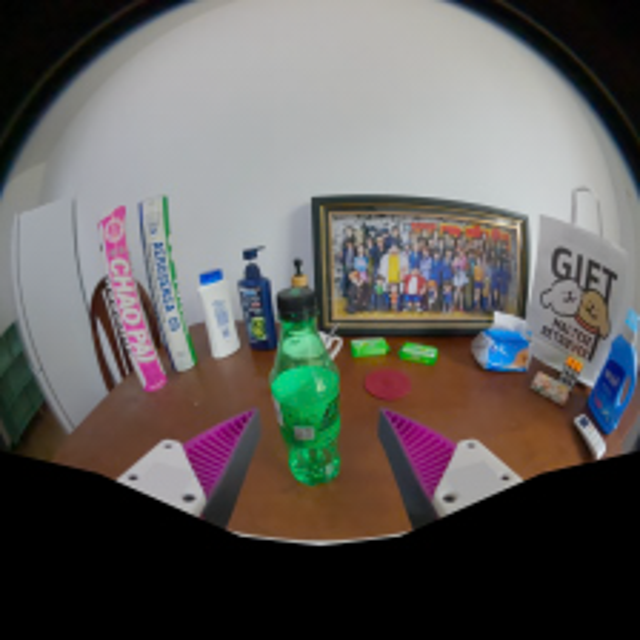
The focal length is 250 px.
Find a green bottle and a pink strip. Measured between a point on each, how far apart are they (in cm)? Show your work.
Green bottle: pixel (304, 381), depth: about 20.5 cm
Pink strip: pixel (144, 355), depth: about 41.3 cm
Gap in the image plane: about 34.8 cm
Depth gap = 41.3 - 20.5 = 20.8 cm
Straight-line distance = sqrt(gap in the image plane^2 + depth gap^2) = sqrt(34.8^2 + 20.8^2) = 40.5 cm
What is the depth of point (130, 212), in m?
0.653
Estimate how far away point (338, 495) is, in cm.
25.6
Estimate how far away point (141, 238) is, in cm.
38.7
